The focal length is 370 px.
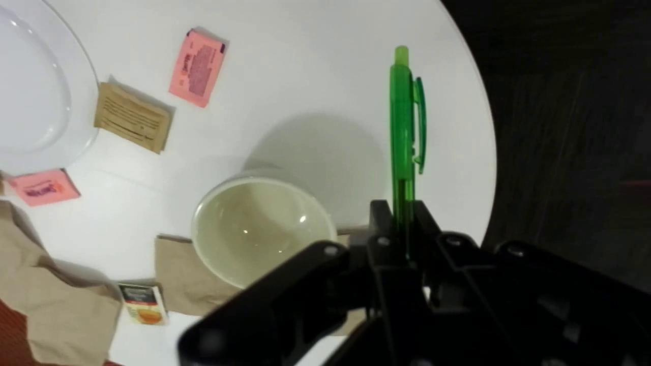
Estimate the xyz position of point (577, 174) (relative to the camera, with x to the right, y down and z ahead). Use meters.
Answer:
(0.802, -0.032, 1.206)

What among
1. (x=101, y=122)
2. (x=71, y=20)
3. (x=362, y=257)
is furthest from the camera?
(x=101, y=122)

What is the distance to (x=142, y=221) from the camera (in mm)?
403

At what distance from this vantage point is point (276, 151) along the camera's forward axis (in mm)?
364

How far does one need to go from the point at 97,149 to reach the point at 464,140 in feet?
1.15

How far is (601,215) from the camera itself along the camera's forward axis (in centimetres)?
128.1

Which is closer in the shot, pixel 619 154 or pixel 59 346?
pixel 59 346

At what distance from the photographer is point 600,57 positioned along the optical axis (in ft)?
3.36

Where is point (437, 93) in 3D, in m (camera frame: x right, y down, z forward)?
(0.098, -0.082, 0.335)

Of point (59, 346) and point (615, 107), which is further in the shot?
point (615, 107)

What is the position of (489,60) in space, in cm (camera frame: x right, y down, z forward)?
(44.2, -34.4, 103.3)

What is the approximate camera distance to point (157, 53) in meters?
0.31

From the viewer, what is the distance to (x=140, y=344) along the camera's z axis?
20.03 inches

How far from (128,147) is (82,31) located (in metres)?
0.10

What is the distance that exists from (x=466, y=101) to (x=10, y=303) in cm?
55.6

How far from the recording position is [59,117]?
13.35 inches

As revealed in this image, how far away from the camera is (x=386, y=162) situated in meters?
0.37

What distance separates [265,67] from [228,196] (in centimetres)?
12.7

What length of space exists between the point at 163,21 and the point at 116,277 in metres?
0.31

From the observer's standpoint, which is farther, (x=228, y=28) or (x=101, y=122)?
(x=101, y=122)

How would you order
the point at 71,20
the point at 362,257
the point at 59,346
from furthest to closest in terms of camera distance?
the point at 59,346
the point at 71,20
the point at 362,257

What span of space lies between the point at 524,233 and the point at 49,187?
4.491 feet

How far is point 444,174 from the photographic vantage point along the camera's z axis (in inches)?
14.90
